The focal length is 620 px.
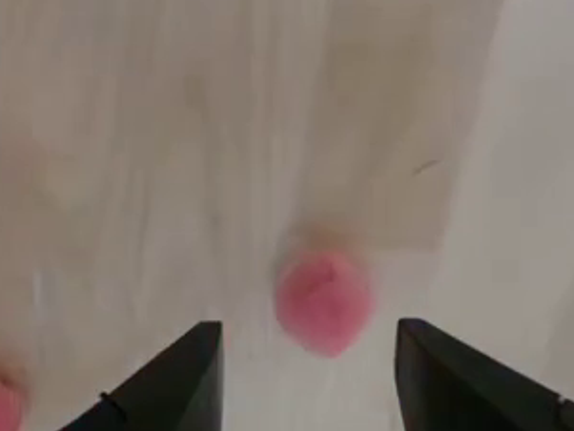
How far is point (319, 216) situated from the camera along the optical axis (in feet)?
0.66

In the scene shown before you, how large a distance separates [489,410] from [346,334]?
0.15m

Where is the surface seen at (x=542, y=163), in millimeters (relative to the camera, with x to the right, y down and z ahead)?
(80, -16, 200)

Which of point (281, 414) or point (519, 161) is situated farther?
point (281, 414)

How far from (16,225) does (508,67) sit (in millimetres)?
160

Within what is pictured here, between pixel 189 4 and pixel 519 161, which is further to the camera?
pixel 519 161

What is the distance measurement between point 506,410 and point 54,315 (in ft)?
0.57

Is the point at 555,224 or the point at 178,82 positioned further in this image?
the point at 555,224

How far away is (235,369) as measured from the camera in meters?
0.22

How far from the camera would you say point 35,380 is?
217 millimetres

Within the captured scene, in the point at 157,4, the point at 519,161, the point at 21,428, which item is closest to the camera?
the point at 157,4

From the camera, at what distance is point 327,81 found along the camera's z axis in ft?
0.61

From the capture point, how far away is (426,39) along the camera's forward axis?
0.602ft

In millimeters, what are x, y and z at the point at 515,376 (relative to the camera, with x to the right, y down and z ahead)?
(30, 21, 83)

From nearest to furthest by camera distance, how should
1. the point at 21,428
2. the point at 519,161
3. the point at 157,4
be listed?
the point at 157,4
the point at 519,161
the point at 21,428

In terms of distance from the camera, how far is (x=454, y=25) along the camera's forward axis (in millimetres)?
183

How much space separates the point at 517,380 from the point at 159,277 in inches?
5.68

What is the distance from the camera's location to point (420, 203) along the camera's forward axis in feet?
0.66

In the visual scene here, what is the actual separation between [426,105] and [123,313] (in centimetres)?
12.0

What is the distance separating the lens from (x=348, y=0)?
178mm

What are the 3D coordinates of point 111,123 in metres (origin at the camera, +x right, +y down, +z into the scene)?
(-0.053, -0.028, 0.186)

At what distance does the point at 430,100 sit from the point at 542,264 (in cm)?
7.0

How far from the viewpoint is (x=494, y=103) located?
0.629 ft
